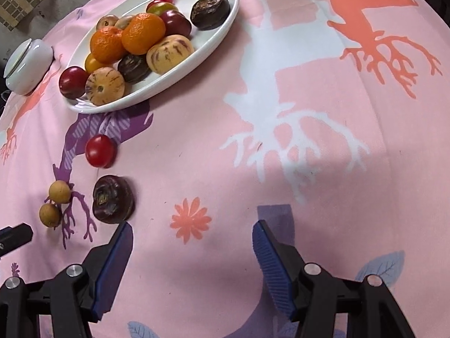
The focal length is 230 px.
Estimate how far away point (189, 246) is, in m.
0.16
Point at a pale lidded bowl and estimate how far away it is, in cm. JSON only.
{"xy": [28, 65], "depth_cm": 35.7}
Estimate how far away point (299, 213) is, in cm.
13.8
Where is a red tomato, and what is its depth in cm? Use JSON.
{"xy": [100, 150], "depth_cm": 20.3}
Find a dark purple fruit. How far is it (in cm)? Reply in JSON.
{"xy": [112, 199], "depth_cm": 18.0}
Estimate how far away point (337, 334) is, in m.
0.10
